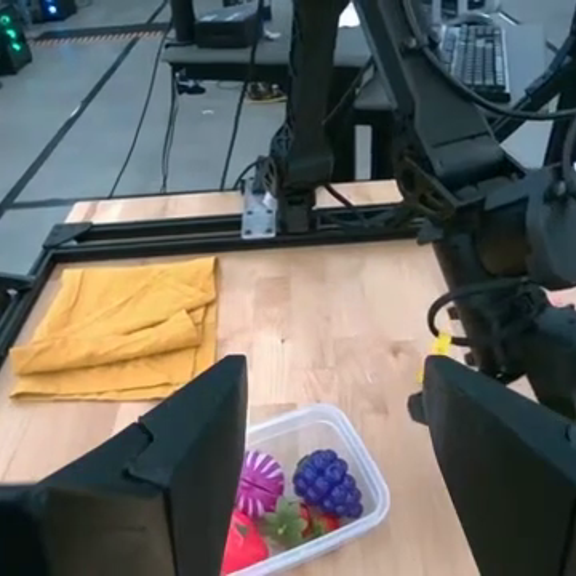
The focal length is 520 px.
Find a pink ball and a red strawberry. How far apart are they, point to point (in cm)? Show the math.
Pink ball: pixel (261, 480), depth: about 43.0 cm
Red strawberry: pixel (247, 551), depth: about 39.4 cm
Offset in the image plane: about 4.2 cm
Depth offset = 43.0 - 39.4 = 3.6 cm
Total distance = sqrt(offset in the image plane^2 + depth offset^2) = sqrt(4.2^2 + 3.6^2) = 5.5 cm
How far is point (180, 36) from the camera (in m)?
1.121
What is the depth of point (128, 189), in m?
2.805
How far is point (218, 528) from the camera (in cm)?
8.2
